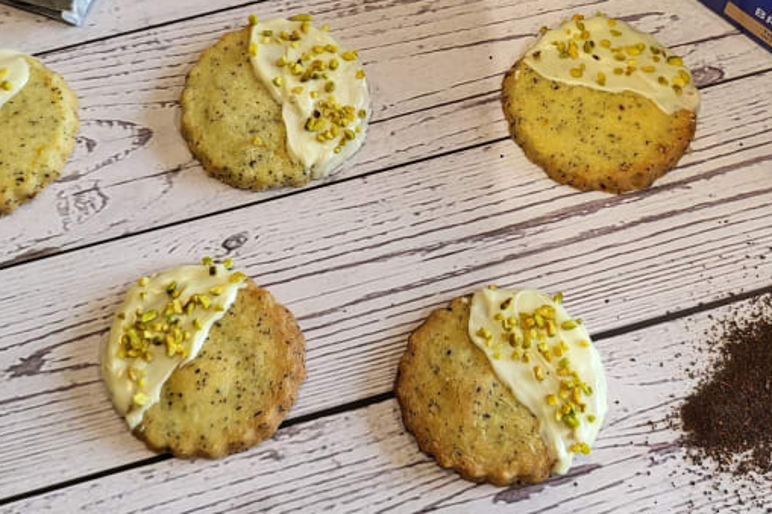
What is the distance between the camera and the white chocolate icing @ column 546, row 366 in centimeters? Just the number. Answer: 45
What would the round biscuit @ column 592, row 132 measure tip to tip in centimeters? Just the number. Answer: 6
6 centimeters wide hole, the white chocolate icing @ column 546, row 366 pass or not
Write 1 for yes and 0 for no. Answer: 1
depth from camera for the biscuit with white icing @ column 489, row 394
Give it in centimeters. Just the number. Answer: 45
Determine the physical width of the biscuit with white icing @ column 489, row 394. Give it in centimeters. Just the number. Answer: 6
What would the white chocolate icing @ column 546, row 366 measure tip to tip in centimeters? Just the number. Answer: 6
